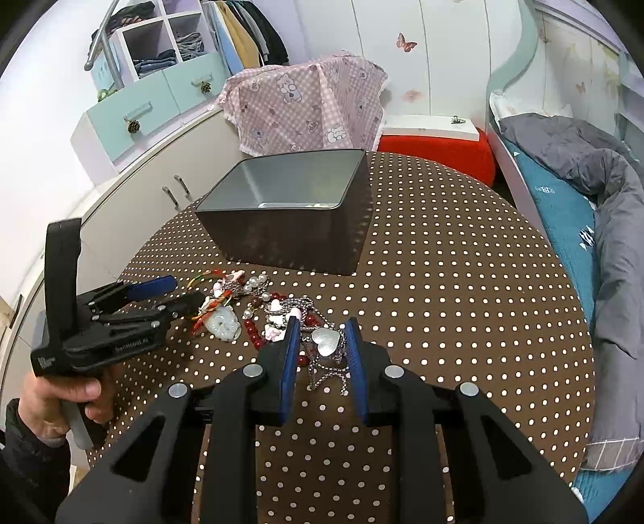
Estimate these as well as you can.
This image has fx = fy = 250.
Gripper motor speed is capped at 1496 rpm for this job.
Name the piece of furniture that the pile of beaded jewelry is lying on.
The round table.

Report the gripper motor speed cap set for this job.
The gripper motor speed is capped at 1496 rpm.

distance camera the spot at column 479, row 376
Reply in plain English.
The image puts the spot at column 479, row 376 at a depth of 12.4 cm.

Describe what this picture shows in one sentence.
A black gripper reaches toward a pile of beaded jewelry beside a dark open box on a brown dotted round table, with a hand holding another gripper at the left and a bed at the right.

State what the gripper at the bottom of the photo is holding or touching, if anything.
Its jaws are open and it isn't holding anything.

